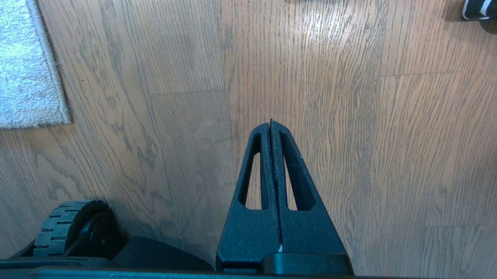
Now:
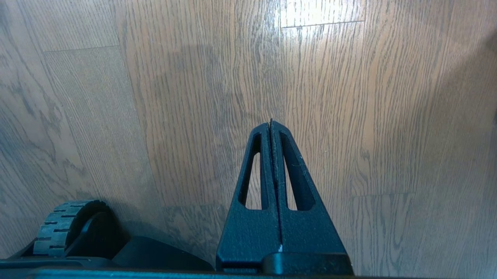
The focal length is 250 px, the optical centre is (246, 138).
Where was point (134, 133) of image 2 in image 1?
[227, 168]
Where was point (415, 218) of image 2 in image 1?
[484, 248]
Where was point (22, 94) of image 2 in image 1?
[124, 130]
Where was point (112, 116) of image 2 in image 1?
[208, 152]
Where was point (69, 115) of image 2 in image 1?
[166, 150]
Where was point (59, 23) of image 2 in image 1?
[171, 68]
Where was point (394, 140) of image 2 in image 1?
[472, 177]
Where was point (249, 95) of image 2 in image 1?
[342, 135]
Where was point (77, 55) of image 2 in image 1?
[183, 96]
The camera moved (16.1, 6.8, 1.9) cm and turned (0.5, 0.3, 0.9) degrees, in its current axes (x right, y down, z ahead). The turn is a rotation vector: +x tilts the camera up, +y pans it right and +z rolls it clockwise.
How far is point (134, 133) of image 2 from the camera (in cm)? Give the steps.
In image 1: (227, 168)
Lens distortion: small
Corrected for the turn = (227, 168) rotated by (-0.5, -0.3, -0.9) degrees = (226, 171)
Parallax in x = 226 - 134 = 92 px
Pixels from centre = 226 - 246 = -20 px
Depth = (focal length * move right - pixels from centre * move ahead) / parallax = (250 * 16.1 - (-20) * 1.9) / 92 = (4025 - (-38)) / 92 = 4063 / 92 = 44.2 cm
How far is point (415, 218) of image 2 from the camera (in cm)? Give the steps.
In image 1: (484, 248)
Lens distortion: too large to triangulate
Depth ~ 49.1 cm
